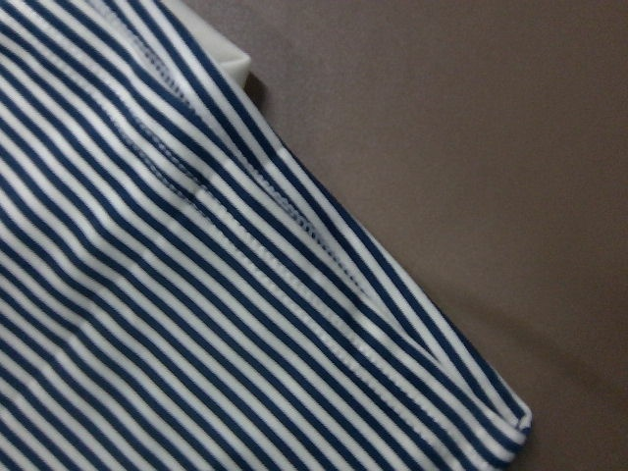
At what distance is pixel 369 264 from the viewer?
5.72 inches

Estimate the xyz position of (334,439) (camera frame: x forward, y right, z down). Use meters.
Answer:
(0.140, 0.006, 0.063)

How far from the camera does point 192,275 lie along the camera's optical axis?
0.473 feet

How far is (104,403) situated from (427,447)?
0.101 meters

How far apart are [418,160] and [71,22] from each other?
0.404 feet

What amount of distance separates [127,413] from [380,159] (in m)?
0.114

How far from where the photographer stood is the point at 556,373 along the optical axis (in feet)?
0.477

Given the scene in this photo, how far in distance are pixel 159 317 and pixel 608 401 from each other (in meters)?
0.146

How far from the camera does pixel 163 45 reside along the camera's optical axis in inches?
5.72

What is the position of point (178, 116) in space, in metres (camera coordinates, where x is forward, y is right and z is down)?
(0.142, -0.043, -0.037)

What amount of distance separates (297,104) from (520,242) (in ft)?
0.283

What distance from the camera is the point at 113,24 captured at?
0.148 metres

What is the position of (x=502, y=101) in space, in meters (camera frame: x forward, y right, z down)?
(0.151, 0.062, -0.044)

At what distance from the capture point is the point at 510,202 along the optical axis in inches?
5.86

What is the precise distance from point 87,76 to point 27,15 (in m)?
0.030

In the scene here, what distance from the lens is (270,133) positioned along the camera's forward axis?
14.6 cm

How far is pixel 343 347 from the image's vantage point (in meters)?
0.142

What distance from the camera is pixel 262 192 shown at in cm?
14.5
